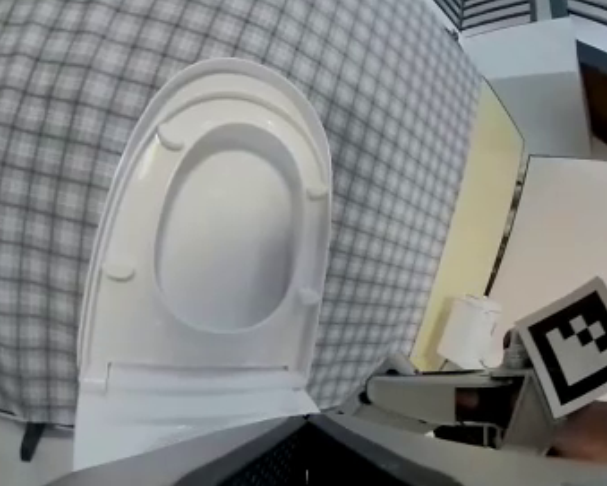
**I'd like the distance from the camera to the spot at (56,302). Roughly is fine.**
~0.47 metres.

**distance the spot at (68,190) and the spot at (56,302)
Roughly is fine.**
~0.25 metres.

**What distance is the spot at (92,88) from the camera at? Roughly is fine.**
~0.46 metres.

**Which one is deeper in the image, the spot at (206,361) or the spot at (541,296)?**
The spot at (541,296).

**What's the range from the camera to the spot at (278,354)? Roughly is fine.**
~0.45 metres.

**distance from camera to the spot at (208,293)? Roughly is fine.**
~0.42 metres.

